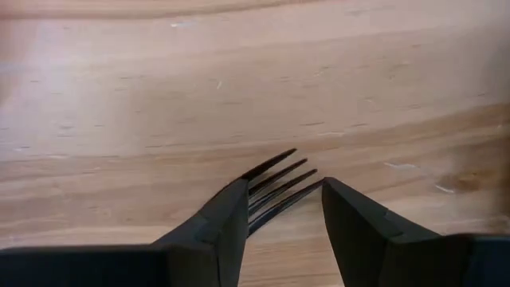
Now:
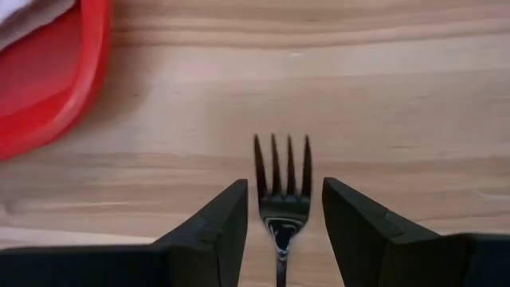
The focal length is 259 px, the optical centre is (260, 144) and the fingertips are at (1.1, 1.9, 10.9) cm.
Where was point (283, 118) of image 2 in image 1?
[191, 102]
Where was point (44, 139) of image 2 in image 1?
out of view
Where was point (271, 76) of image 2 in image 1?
[163, 54]
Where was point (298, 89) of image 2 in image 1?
[199, 67]
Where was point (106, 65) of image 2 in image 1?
out of view
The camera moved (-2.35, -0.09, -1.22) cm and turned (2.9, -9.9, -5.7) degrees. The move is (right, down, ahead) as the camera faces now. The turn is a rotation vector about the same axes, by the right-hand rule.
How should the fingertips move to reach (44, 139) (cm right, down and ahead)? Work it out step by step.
In image 1: out of view, so can't triangulate
Depth by eye ≈ 12.3 cm
Right of the camera ≈ -10.4 cm
Down from the camera ≈ -0.3 cm
From the fingertips = (right, down, depth) - fingertips = (-10.4, -0.3, 12.3) - (1.1, 1.9, 10.9) = (-11.5, -2.2, 1.4) cm
Is that point where the fingertips would close? no
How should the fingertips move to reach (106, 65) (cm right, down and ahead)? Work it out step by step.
In image 1: out of view, so can't triangulate
Depth by eye ≈ 10.6 cm
Right of the camera = (x - centre x) × depth / focal length = (106 - 260) × 10.6 / 259 = -6.3 cm
Down from the camera = (y - centre y) × depth / focal length = (65 - 144) × 10.6 / 259 = -3.2 cm
From the fingertips = (right, down, depth) - fingertips = (-6.3, -3.2, 10.6) - (1.1, 1.9, 10.9) = (-7.4, -5.1, -0.3) cm
Is that point where the fingertips would close? no
